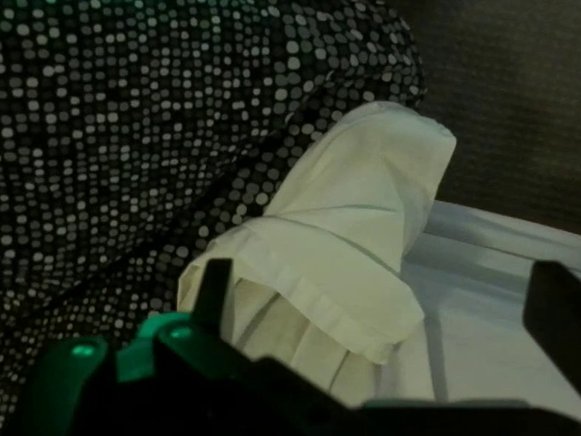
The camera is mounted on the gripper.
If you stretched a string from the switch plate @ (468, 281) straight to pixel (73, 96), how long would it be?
I can't find the switch plate in this picture.
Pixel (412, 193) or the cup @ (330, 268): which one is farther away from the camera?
This photo doesn't show any cup.
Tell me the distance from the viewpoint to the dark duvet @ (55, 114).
Roughly 29.2 centimeters from the viewpoint.
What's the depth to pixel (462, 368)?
Roughly 39.6 centimeters.
